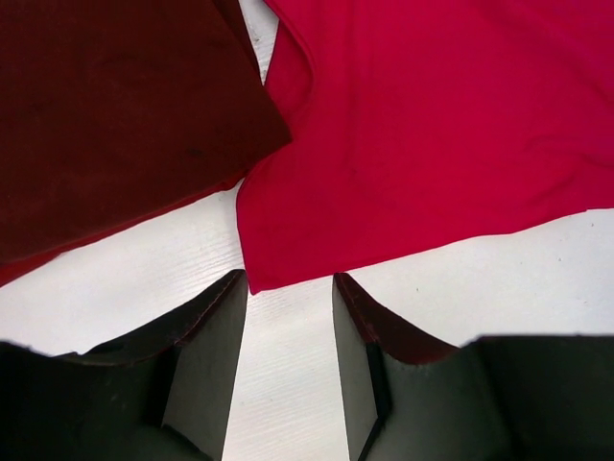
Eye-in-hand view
Point column 339, row 94 sits 26.3 cm from the camera.
The camera's distance to point column 15, row 324 is greater than its distance to point column 59, row 27 by 8.8 cm.
Checking point column 370, row 255 against point column 108, row 79, the one with less depth is point column 108, row 79.
Point column 548, row 105 is at a depth of 28.3 cm.
The distance between the lens and point column 175, row 87 is 21.1 cm.
The distance from point column 370, row 255 to point column 548, row 105 is 17.8 cm.
